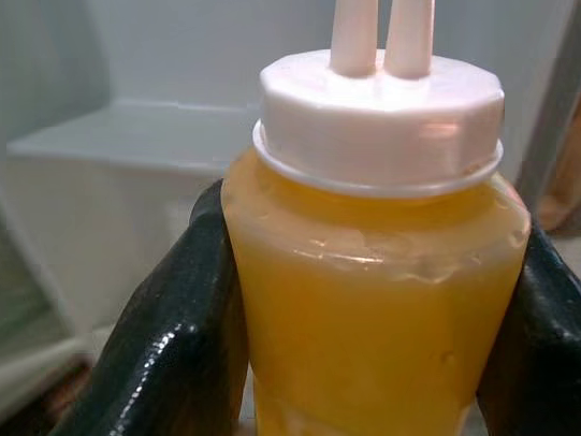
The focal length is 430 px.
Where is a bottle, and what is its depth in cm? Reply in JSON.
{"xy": [376, 226], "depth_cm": 5.8}
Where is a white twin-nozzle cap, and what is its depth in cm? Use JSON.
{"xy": [397, 121], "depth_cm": 5.4}
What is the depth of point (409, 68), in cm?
6.2
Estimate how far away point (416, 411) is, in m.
0.069
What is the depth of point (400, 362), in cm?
6.2
